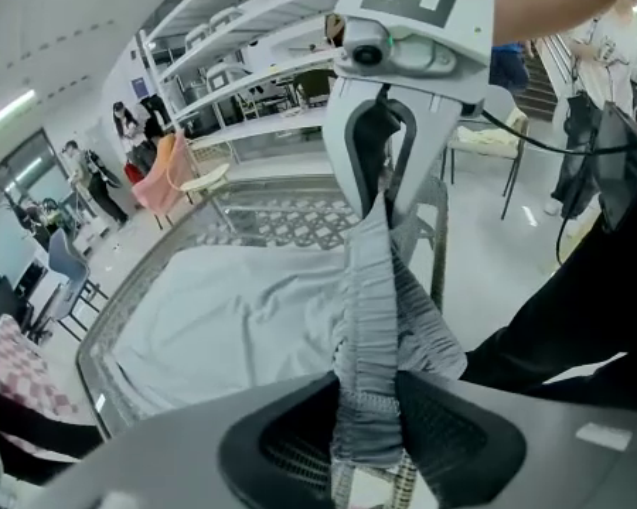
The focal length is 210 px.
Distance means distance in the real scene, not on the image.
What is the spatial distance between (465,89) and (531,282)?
1.273 meters

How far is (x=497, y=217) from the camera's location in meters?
1.141

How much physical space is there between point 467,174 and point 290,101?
3.405m

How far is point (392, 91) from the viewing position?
0.124 metres

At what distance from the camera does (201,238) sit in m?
0.494

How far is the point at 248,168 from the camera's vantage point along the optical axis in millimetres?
2446

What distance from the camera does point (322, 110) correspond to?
62.14 inches

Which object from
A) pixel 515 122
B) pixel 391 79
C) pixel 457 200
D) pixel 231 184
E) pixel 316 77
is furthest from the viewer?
pixel 316 77

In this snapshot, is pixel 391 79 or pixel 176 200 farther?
pixel 176 200

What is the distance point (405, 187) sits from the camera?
5.33 inches

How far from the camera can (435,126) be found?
0.115m

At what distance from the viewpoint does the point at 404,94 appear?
0.396 feet

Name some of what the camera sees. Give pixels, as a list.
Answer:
- waistband [370,379]

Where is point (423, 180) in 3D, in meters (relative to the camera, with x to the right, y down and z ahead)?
(0.069, -0.052, 0.129)

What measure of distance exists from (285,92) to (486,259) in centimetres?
413.4

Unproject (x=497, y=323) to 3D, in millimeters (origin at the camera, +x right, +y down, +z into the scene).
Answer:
(822, 321, 742)

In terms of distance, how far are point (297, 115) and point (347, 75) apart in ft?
5.977

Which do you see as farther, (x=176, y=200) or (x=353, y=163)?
(x=176, y=200)
